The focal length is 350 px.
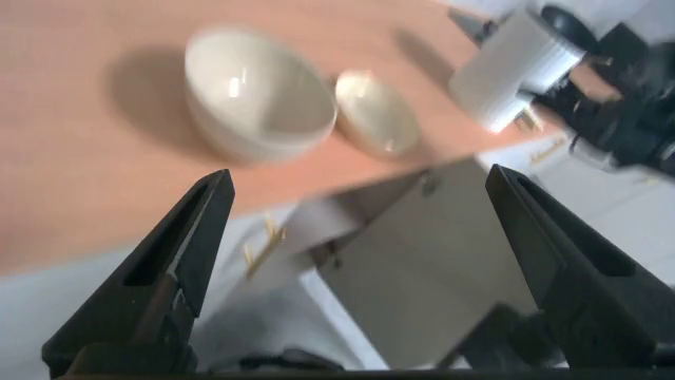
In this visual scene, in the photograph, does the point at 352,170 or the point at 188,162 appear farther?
the point at 352,170

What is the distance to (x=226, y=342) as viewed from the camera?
0.957 meters

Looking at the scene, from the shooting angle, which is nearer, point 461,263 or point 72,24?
point 72,24

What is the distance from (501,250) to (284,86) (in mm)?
552

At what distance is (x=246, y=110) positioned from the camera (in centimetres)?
35.1

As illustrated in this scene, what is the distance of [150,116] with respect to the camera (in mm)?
286

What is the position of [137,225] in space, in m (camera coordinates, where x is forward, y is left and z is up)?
(0.229, 0.132, -0.020)

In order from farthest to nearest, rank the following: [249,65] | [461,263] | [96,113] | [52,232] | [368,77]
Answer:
[461,263] > [368,77] > [249,65] > [96,113] > [52,232]

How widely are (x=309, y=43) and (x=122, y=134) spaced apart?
33.3cm

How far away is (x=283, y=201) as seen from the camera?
30.6 cm

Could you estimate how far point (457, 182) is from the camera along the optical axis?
0.696 m

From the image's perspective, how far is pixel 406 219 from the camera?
0.804 metres

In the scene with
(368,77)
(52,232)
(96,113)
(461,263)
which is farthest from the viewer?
(461,263)

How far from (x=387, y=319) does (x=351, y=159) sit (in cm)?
69.7

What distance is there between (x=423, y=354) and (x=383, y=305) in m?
0.164

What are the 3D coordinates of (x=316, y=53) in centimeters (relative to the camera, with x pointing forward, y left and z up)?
(50.8, 3.0, 20.9)

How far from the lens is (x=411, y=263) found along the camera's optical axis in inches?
33.15

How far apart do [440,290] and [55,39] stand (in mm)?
800

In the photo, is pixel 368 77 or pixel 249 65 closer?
pixel 249 65

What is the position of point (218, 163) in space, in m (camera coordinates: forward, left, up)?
(0.294, 0.100, 0.028)

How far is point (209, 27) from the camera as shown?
0.405 m

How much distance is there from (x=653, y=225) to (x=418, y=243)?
77.51 inches

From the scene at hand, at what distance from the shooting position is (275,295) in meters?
1.100
